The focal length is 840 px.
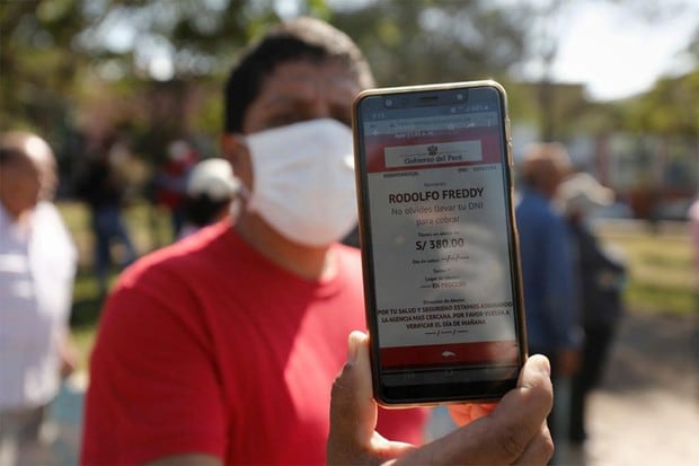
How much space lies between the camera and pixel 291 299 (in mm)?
1915

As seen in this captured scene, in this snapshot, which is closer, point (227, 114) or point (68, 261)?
point (227, 114)

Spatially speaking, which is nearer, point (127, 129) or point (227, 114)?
point (227, 114)

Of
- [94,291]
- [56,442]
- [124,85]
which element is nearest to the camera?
[56,442]

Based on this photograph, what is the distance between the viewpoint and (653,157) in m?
37.9

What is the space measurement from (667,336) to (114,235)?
284 inches

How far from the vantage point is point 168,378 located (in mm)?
1651

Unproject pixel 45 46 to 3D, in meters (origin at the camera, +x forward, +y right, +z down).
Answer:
(6.64, -2.41, -1.47)

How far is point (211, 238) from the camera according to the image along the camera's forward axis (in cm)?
200

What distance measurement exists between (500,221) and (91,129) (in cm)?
3401

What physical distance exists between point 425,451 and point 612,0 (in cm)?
1585

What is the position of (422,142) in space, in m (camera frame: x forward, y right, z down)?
(1.22, 0.11, -0.13)

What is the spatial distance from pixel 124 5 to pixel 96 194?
19.6ft

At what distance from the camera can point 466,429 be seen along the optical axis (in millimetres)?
1056

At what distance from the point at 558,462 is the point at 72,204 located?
24.4 metres

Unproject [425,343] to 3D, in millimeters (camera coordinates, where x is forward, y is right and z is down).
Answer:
(1202, 109, 158)

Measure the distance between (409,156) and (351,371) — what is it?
32cm

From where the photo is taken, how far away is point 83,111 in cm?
3109

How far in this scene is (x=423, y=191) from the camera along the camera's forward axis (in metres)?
1.19

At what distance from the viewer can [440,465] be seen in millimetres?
1043

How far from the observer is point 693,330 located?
10.8 metres

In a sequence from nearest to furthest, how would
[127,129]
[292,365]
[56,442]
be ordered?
[292,365]
[56,442]
[127,129]

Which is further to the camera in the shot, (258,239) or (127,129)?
(127,129)
